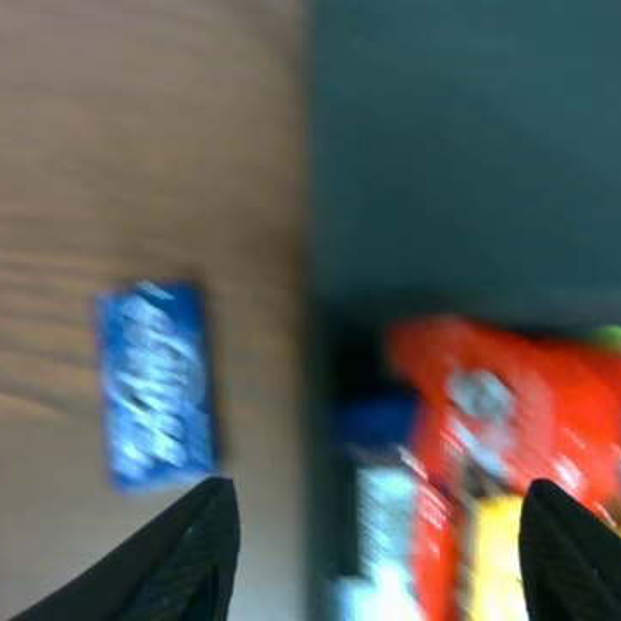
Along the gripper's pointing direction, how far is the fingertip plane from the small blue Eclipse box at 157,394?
105 mm
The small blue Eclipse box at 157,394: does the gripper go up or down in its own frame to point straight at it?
Down
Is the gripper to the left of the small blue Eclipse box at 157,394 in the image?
Nope
